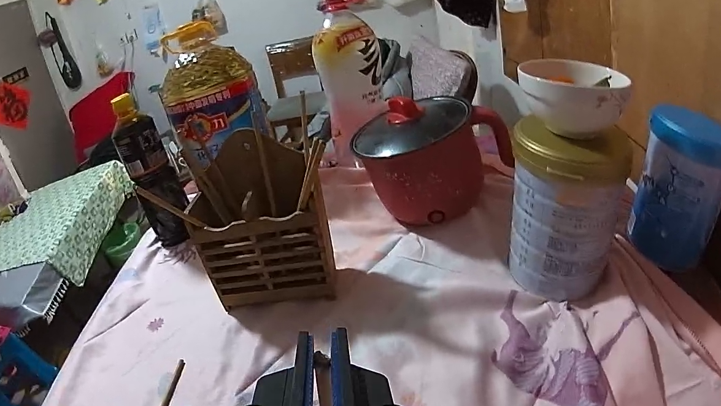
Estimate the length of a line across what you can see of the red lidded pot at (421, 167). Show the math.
Real size ≈ 17.2 cm
Edge pixels: (388, 108), (478, 201)
Size in the image = √((478 − 388)² + (201 − 108)²) = 129 px
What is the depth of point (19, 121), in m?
2.047
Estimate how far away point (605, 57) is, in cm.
49.6
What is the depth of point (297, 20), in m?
2.197
